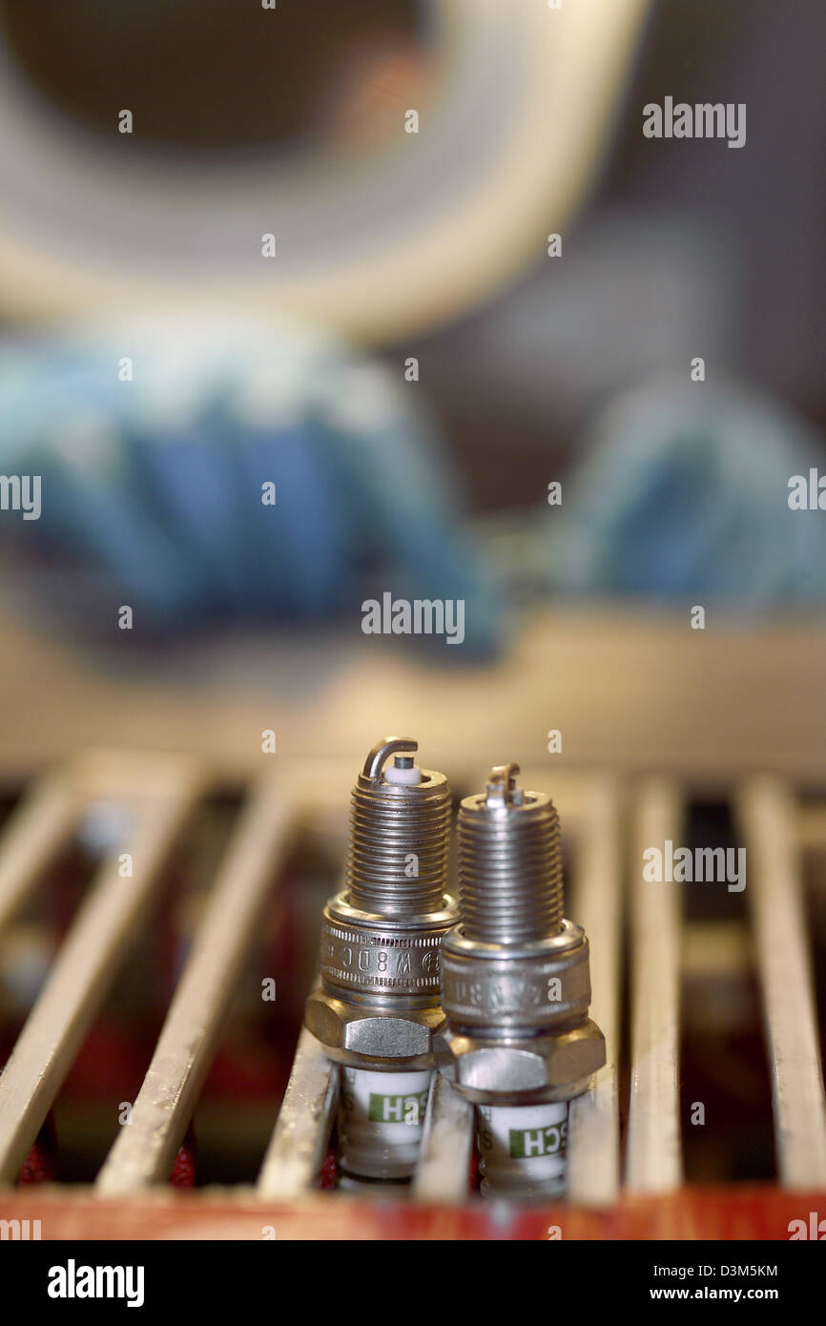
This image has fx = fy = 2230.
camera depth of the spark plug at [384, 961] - 31.1 centimetres
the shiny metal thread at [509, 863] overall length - 2.4 centimetres
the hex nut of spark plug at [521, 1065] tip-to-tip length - 2.2 centimetres
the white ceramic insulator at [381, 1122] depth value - 31.8 centimetres
